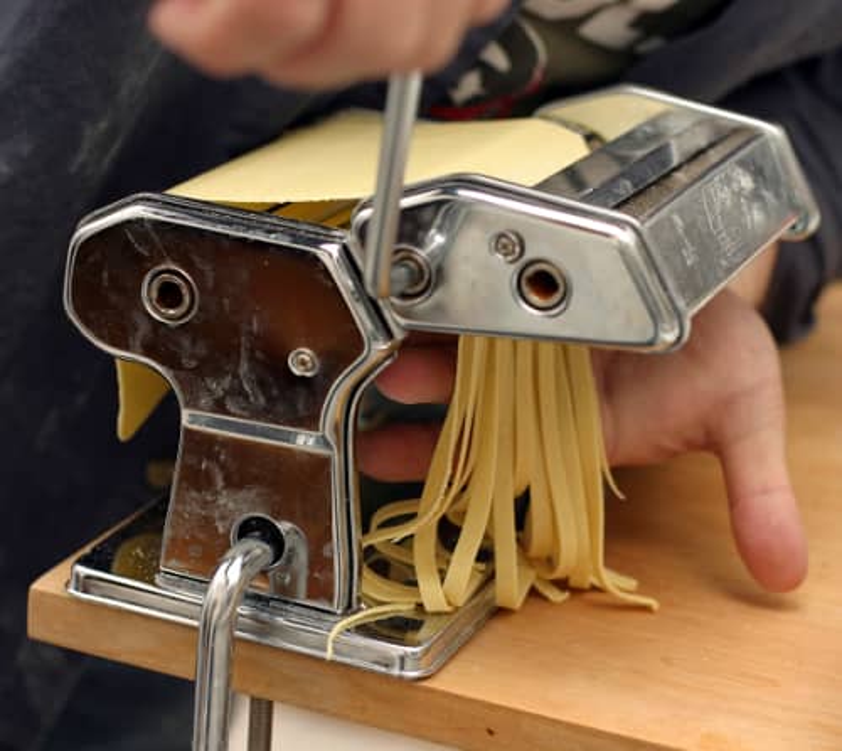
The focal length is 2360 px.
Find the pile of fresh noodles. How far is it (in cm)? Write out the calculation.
Pixel: (502, 489)
Opposite edges: (435, 610), (583, 347)
Apparent span = sqrt((583 - 435)^2 + (610 - 347)^2) = 302 px
Physical span: about 9.5 cm
Distance = focal length * physical span / apparent span = 2360 * 9.5 / 302 = 74.2 cm
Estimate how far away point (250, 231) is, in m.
0.680
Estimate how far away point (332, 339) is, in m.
0.683
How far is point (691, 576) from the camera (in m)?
0.775
